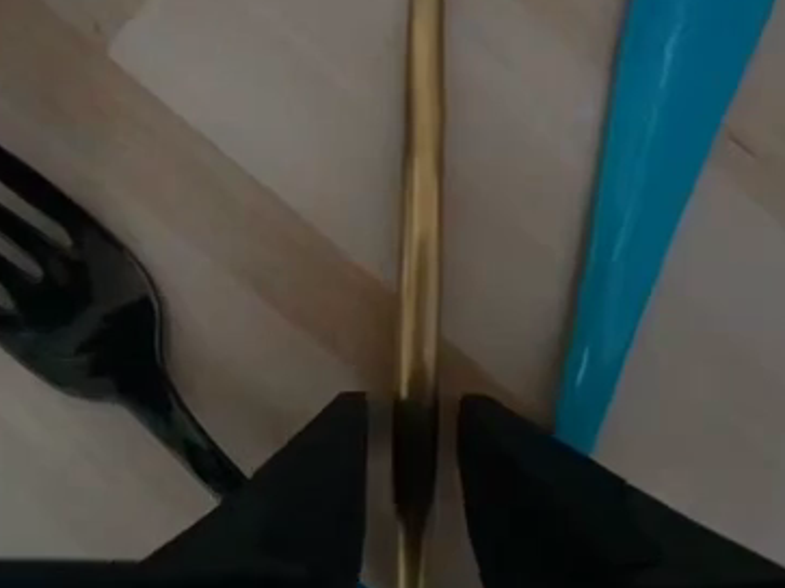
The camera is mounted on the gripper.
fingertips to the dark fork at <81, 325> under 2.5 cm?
no

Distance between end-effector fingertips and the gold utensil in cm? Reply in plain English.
Close to 1.6 cm.

